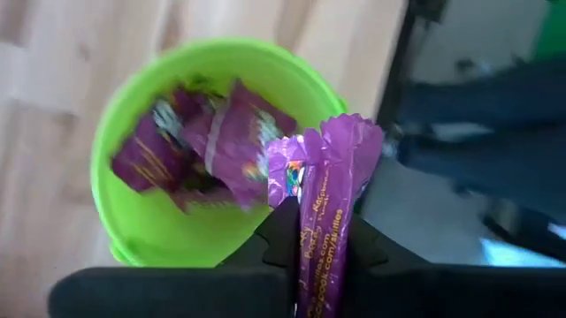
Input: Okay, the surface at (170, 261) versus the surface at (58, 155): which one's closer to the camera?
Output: the surface at (170, 261)
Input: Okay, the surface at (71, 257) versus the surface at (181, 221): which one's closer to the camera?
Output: the surface at (181, 221)
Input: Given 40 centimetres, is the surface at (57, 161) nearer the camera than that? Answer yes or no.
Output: yes
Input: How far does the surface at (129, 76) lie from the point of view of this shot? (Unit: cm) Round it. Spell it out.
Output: twenty-four centimetres
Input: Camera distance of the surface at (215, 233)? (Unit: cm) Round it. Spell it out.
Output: twenty-one centimetres
